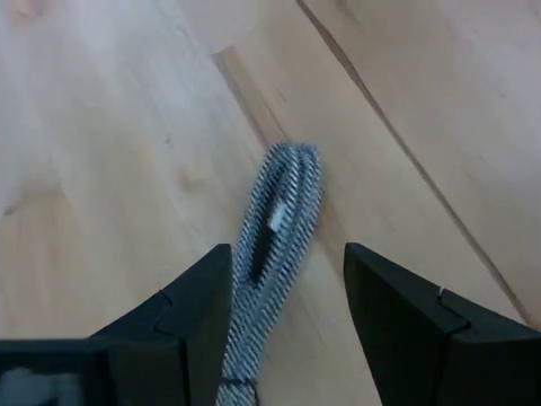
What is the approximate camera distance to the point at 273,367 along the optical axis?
128 millimetres

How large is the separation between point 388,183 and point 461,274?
38 millimetres

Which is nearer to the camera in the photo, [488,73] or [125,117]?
[488,73]

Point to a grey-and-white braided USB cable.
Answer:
(281, 197)

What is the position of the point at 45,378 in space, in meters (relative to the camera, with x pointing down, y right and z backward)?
(0.016, -0.021, -0.034)

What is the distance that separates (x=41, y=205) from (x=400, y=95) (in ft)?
0.522

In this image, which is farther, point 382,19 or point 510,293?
point 382,19

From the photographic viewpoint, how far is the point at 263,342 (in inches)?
4.82

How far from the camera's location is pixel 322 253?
132 millimetres

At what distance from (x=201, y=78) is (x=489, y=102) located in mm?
112

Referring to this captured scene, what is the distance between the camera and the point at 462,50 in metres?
0.136

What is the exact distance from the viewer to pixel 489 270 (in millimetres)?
120

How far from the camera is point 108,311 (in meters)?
0.145

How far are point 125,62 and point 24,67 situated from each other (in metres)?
0.060

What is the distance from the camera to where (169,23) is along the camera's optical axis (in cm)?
16.8

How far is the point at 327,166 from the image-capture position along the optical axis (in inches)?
5.44

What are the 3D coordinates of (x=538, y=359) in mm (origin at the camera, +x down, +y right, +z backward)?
(18, 31, -43)

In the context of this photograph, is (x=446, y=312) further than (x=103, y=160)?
No
